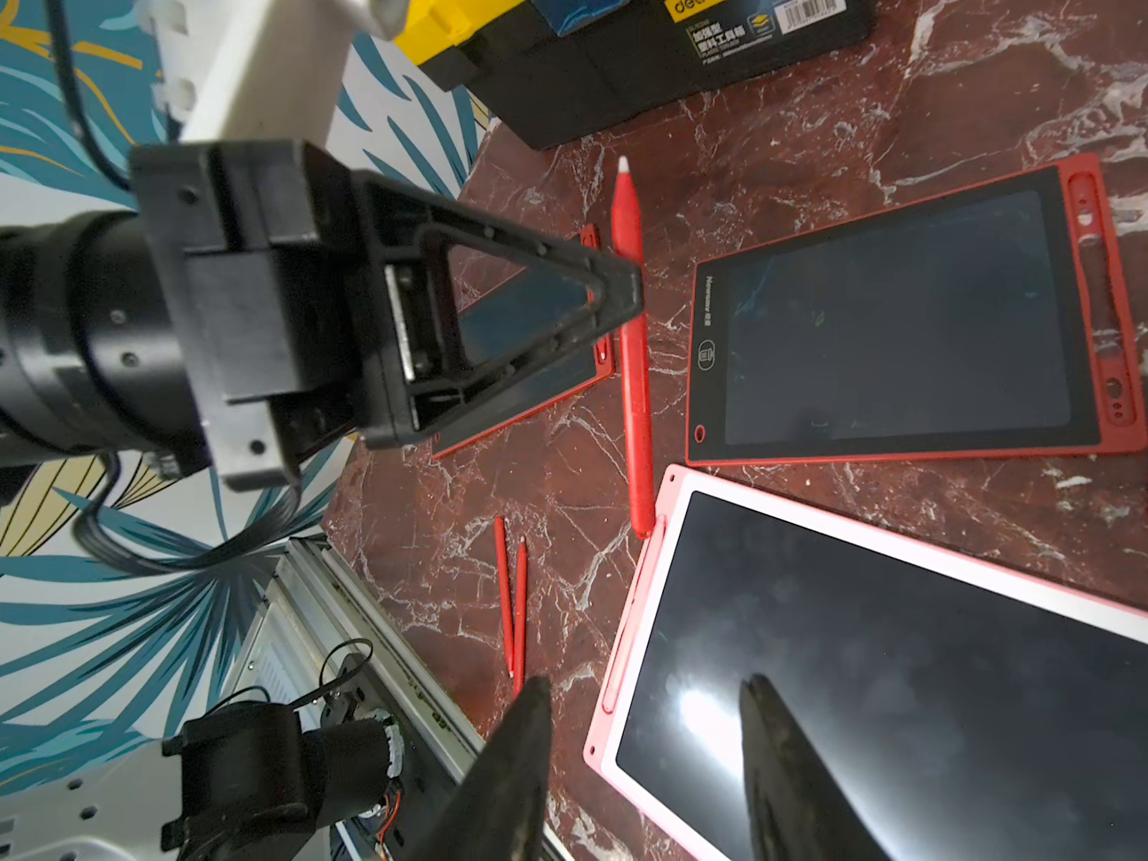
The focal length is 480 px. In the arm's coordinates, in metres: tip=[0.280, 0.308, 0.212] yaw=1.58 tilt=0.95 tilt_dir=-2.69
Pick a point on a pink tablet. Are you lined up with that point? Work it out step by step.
Pink tablet: at (934, 671)
Spot straight below the gripper: (838, 649)
Gap right in the picture ≈ 0.043 m
Gap up in the picture ≈ -0.007 m
Picture right, in the arm's axes = (cos(yaw), sin(yaw)) = (cos(1.58), sin(1.58)) = (-0.009, 1.000)
Picture up, in the arm's axes = (-sin(yaw), cos(yaw)) = (-1.000, -0.009)
Move = gap right × picture right + gap up × picture up = 0.043 × (-0.009, 1.000) + (-0.007) × (-1.000, -0.009) = (0.007, 0.043) m
Goal = tip + move = (0.280, 0.308) + (0.007, 0.043) = (0.287, 0.351) m
Distance to move = √(0.007² + 0.043²) = 0.044 m
Lined up (within 0.02 m)? 0.044 ≥ 0.02, so no
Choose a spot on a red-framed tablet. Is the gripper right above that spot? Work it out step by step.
Red-framed tablet: at (896, 320)
Spot straight below the gripper: (838, 649)
Gap right in the picture ≈ 0.054 m
Gap up in the picture ≈ 0.163 m
Picture right, in the arm's axes = (cos(yaw), sin(yaw)) = (cos(1.58), sin(1.58)) = (-0.009, 1.000)
Picture up, in the arm's axes = (-sin(yaw), cos(yaw)) = (-1.000, -0.009)
Move = gap right × picture right + gap up × picture up = 0.054 × (-0.009, 1.000) + 0.163 × (-1.000, -0.009) = (-0.163, 0.053) m
Goal = tip + move = (0.280, 0.308) + (-0.163, 0.053) = (0.117, 0.361) m
Distance to move = √((-0.163)² + 0.053²) = 0.171 m
Lined up (within 0.02 m)? 0.171 ≥ 0.02, so no
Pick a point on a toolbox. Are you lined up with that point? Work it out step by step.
Toolbox: at (636, 67)
Spot straight below the gripper: (838, 649)
Gap right in the picture ≈ -0.086 m
Gap up in the picture ≈ 0.392 m
Picture right, in the arm's axes = (cos(yaw), sin(yaw)) = (cos(1.58), sin(1.58)) = (-0.009, 1.000)
Picture up, in the arm's axes = (-sin(yaw), cos(yaw)) = (-1.000, -0.009)
Move = gap right × picture right + gap up × picture up = -0.086 × (-0.009, 1.000) + 0.392 × (-1.000, -0.009) = (-0.391, -0.090) m
Goal = tip + move = (0.280, 0.308) + (-0.391, -0.090) = (-0.111, 0.218) m
Distance to move = √((-0.391)² + (-0.090)²) = 0.401 m
Lined up (within 0.02 m)? 0.401 ≥ 0.02, so no
